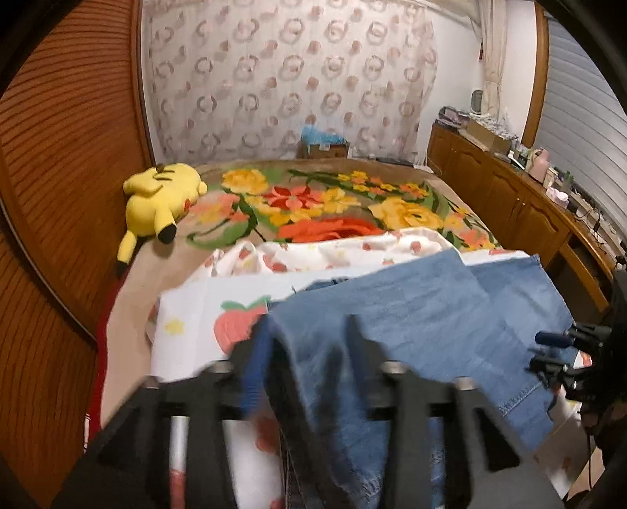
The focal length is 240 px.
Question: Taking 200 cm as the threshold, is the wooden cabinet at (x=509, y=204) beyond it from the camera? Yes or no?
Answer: no

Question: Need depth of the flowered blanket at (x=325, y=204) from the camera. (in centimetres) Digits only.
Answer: 88.6

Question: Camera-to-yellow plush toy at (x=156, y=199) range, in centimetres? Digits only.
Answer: 60.1

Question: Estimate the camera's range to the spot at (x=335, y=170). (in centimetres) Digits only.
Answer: 110.9

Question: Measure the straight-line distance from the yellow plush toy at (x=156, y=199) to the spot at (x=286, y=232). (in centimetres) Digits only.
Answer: 41.7

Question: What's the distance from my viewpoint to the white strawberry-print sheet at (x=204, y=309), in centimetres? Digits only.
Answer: 24.0

